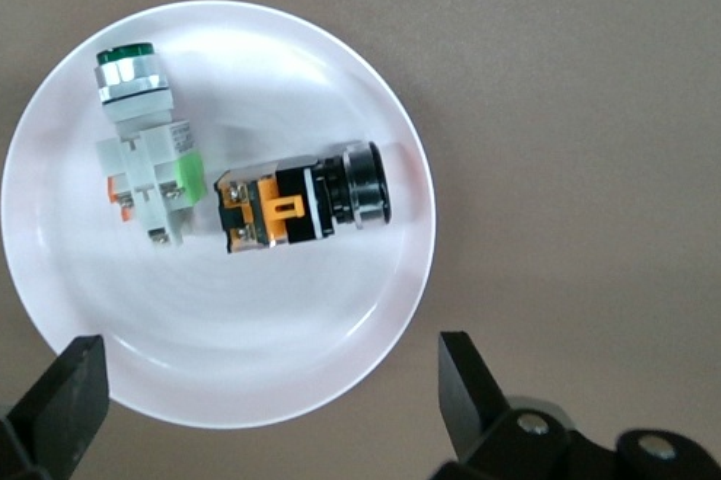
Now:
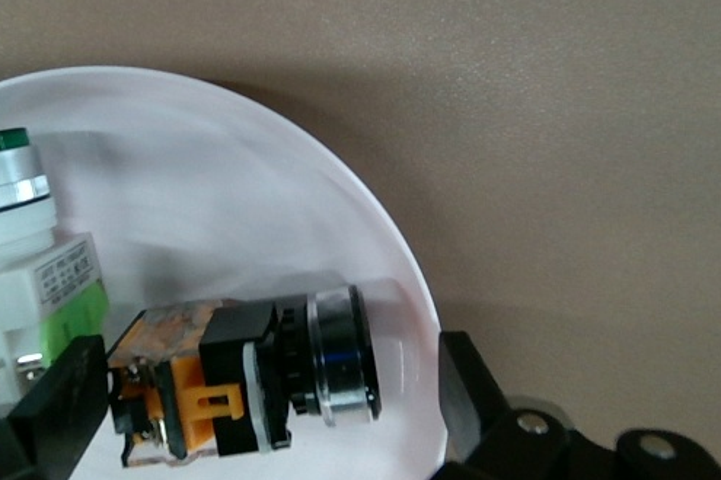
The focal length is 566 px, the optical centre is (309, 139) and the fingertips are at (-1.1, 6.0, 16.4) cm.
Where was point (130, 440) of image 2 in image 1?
[231, 237]
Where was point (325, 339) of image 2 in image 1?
[355, 171]
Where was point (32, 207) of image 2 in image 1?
[160, 93]
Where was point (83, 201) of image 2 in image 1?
[186, 98]
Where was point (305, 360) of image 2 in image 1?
[342, 183]
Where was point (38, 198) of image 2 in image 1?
[162, 88]
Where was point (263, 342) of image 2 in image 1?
[316, 169]
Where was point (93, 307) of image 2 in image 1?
[196, 166]
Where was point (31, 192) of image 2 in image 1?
[158, 83]
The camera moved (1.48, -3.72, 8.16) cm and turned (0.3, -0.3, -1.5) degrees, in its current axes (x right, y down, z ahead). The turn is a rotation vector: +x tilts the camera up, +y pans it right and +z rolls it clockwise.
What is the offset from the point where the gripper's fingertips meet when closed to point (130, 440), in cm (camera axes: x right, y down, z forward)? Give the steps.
Match in image 1: (231, 237)
Lens distortion: small
With the camera's turn undone = (231, 237) rotated by (-0.3, 0.3, 1.5) degrees = (231, 238)
Shift in y = 238 - 440 = -202 px
Pixels from centre = 238 - 139 = 99 px
Depth = (focal length · move down - pixels from centre · move ahead) / shift = (566 · (-3.72) - 99 · 8.16) / (-202) = (-2105.52 - 807.84) / (-202) = -2913.36 / (-202) = 14.4 cm
Right of the camera = (x - centre x) · depth / focal length = (130 - 309) · 14.4 / 566 = -4.6 cm
Down from the camera = (y - centre y) · depth / focal length = (440 - 139) · 14.4 / 566 = 7.7 cm
Offset = (right, down, depth) - fingertips = (-4.6, 7.7, 14.4) - (-1.1, 6.0, 16.4) = (-3.5, 1.7, -2.0) cm
Between the fingers? maybe
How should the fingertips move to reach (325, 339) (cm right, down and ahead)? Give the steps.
Match in image 1: (355, 171)
Lens distortion: small
With the camera's turn undone = (355, 171) rotated by (-0.3, 0.3, 1.5) degrees = (357, 175)
Shift in y = 175 - 339 = -164 px
Pixels from centre = 175 - 139 = 36 px
Depth = (focal length · move down - pixels from centre · move ahead) / shift = (566 · (-3.72) - 36 · 8.16) / (-164) = (-2105.52 - 293.76) / (-164) = -2399.28 / (-164) = 14.6 cm
Right of the camera = (x - centre x) · depth / focal length = (325 - 309) · 14.6 / 566 = 0.4 cm
Down from the camera = (y - centre y) · depth / focal length = (339 - 139) · 14.6 / 566 = 5.2 cm
Offset = (right, down, depth) - fingertips = (0.4, 5.2, 14.6) - (-1.1, 6.0, 16.4) = (1.5, -0.8, -1.8) cm
Between the fingers? yes
